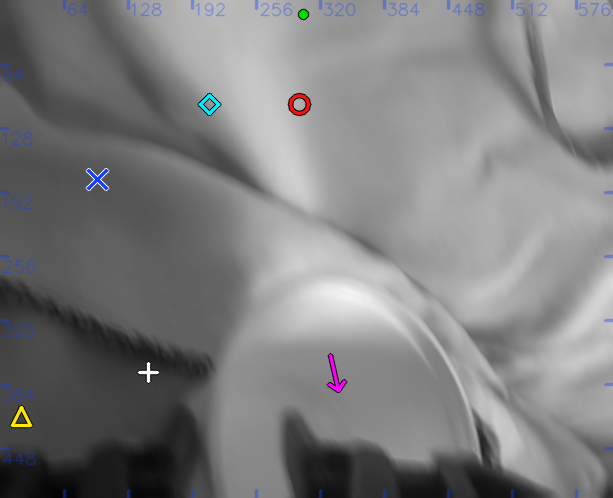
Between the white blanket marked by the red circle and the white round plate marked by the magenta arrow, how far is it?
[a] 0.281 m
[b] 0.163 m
b

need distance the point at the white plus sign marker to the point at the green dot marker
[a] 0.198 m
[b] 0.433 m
a

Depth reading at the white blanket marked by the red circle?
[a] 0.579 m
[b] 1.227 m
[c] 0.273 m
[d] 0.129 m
c

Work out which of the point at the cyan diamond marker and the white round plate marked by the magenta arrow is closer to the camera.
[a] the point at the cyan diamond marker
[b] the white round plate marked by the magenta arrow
b

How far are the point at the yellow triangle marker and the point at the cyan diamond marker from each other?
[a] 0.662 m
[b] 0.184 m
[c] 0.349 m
b

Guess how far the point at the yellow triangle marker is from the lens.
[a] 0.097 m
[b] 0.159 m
b

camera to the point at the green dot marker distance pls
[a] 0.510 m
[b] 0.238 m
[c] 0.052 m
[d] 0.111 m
b

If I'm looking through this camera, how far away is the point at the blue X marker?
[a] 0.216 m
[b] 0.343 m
a

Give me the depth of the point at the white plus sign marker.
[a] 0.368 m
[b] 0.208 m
b

